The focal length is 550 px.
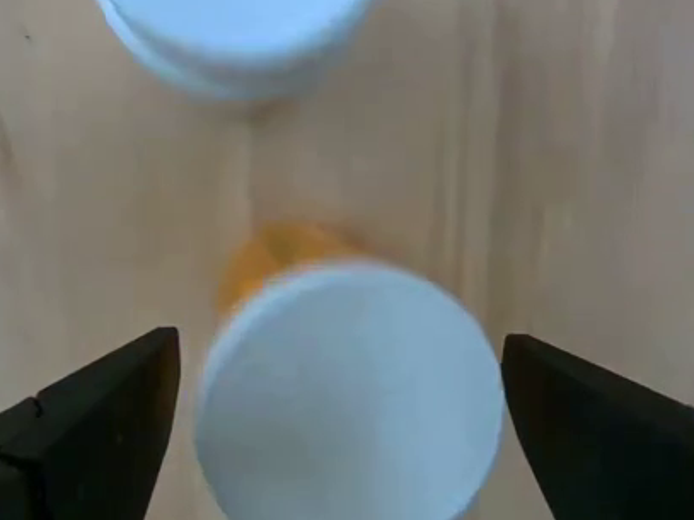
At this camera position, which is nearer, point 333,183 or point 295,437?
point 295,437

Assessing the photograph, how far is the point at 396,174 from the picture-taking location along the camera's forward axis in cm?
13.8

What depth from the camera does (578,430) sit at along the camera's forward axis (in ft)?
0.28

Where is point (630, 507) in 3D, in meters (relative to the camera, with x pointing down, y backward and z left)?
(0.033, -0.076, -0.037)

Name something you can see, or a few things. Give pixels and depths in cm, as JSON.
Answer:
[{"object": "orange bottle", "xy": [348, 404], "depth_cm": 7.5}]

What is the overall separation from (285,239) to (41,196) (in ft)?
0.19

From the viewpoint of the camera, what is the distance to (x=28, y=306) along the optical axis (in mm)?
125

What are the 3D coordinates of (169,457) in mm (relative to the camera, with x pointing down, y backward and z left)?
(52, -140, 46)

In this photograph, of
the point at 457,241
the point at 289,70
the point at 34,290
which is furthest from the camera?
the point at 457,241

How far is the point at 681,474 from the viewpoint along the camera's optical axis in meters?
0.07

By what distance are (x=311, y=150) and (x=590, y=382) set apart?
79mm

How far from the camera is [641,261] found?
0.16 metres

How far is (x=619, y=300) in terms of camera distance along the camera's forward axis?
15.9cm

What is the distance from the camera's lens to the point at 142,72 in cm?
12.0

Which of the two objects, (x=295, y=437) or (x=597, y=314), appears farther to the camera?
(x=597, y=314)

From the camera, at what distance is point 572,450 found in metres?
0.09

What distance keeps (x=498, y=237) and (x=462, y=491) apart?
0.08 metres

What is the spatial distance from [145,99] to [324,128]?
0.137 ft
